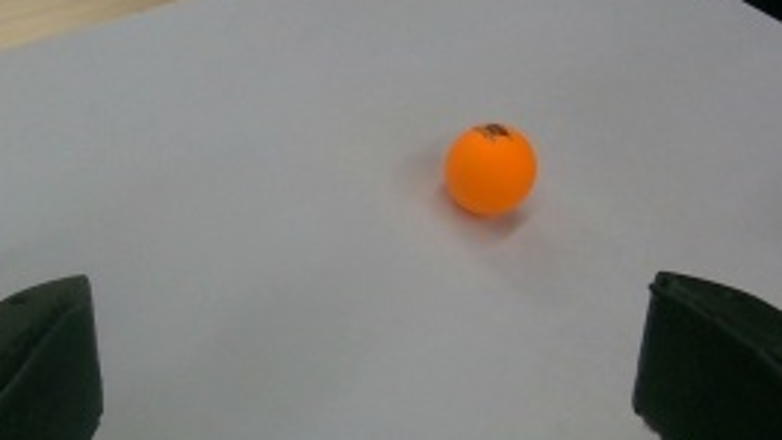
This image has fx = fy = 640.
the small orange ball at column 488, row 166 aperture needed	3.7 cm.
